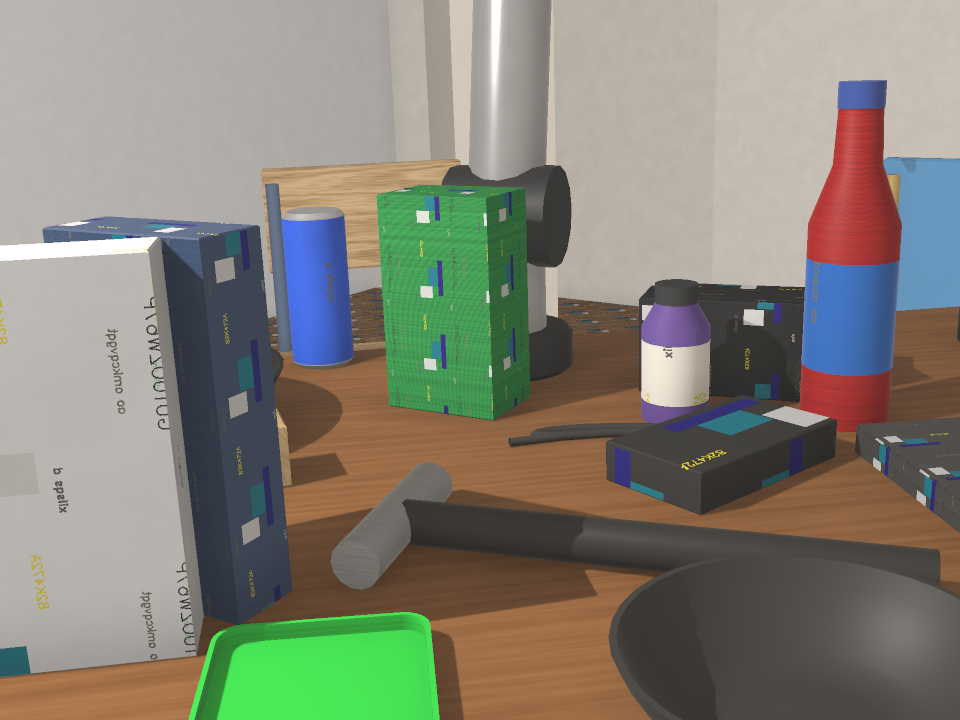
Say how much deeper the box at (720, 452) sits than point (245, 714). (Unit: inches) Return JSON. Answer: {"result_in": 7.9}
how far is it the bottle at (852, 271) to point (66, 289)
(Unit: inches) Return JSON. Answer: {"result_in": 19.5}
How far away does the can at (318, 287) sit from the point where this was shot? (Unit: inches) Return JSON. Answer: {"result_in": 36.1}
Which has more distance from the camera: the bottle at (852, 271) or point (66, 289)? Return JSON. Answer: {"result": "bottle at (852, 271)"}
From where this photo was taken, how far away is point (922, 717)? (Unit: inches) Return JSON. Answer: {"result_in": 16.4}
Depth comparison between point (29, 517) and point (564, 125): which is farther? Return JSON. Answer: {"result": "point (564, 125)"}
